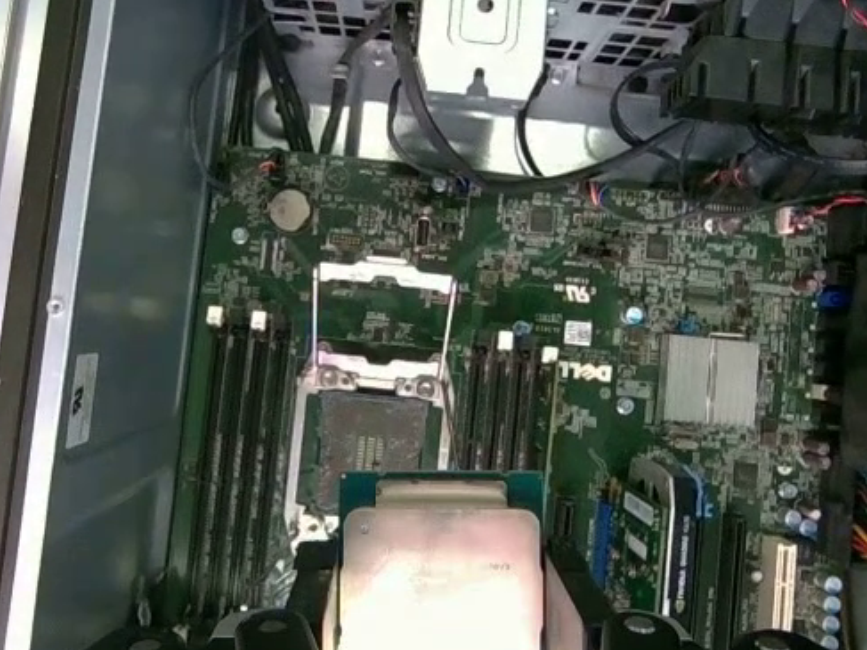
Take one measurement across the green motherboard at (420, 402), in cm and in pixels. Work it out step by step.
Real size ≈ 29.8 cm
Opposite edges: (188, 382), (803, 436)
Size in the image = √((803 − 188)² + (436 − 382)²) = 617 px
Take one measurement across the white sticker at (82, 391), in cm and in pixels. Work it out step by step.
Real size ≈ 3.0 cm
Opposite edges: (77, 445), (87, 355)
Size in the image = √((87 − 77)² + (445 − 355)²) = 91 px
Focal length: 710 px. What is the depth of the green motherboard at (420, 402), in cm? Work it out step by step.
Distance from the camera = focal length × real size ÷ size in the image = 710 × 29.8 ÷ 617 = 34.3 cm
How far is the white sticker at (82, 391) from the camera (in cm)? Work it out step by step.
Distance from the camera = focal length × real size ÷ size in the image = 710 × 3.0 ÷ 91 = 23.4 cm
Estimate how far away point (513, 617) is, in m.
0.148
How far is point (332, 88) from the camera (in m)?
0.368
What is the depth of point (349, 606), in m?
0.148
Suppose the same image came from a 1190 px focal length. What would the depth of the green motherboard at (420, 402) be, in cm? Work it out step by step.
Distance from the camera = focal length × real size ÷ size in the image = 1190 × 29.8 ÷ 617 = 57.5 cm
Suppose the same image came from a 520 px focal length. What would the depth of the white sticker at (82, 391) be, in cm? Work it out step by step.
Distance from the camera = focal length × real size ÷ size in the image = 520 × 3.0 ÷ 91 = 17.1 cm
